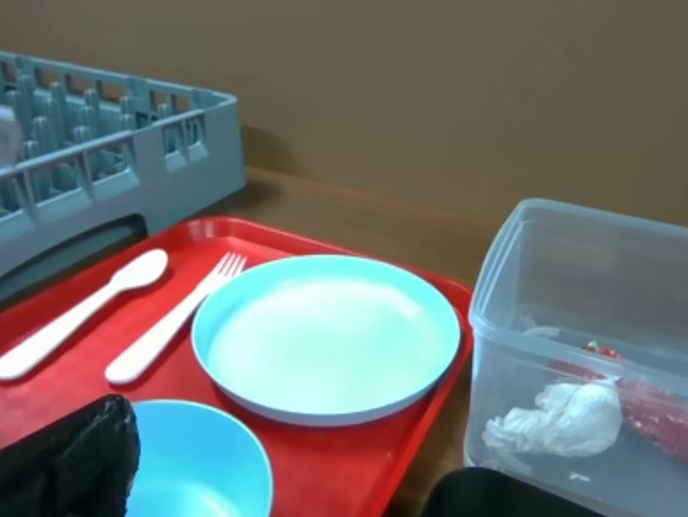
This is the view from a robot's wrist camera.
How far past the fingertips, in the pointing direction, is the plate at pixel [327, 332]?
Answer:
Roughly 0.274 m
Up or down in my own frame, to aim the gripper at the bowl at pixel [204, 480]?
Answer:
Down
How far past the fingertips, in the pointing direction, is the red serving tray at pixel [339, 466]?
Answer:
Roughly 0.159 m
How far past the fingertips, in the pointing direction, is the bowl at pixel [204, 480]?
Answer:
Roughly 0.132 m
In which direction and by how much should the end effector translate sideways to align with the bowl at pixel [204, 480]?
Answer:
Left: 0.106 m
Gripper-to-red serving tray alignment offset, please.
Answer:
Left: 0.043 m / down: 0.188 m
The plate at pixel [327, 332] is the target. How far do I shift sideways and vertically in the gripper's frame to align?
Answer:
Left: 0.066 m / down: 0.183 m
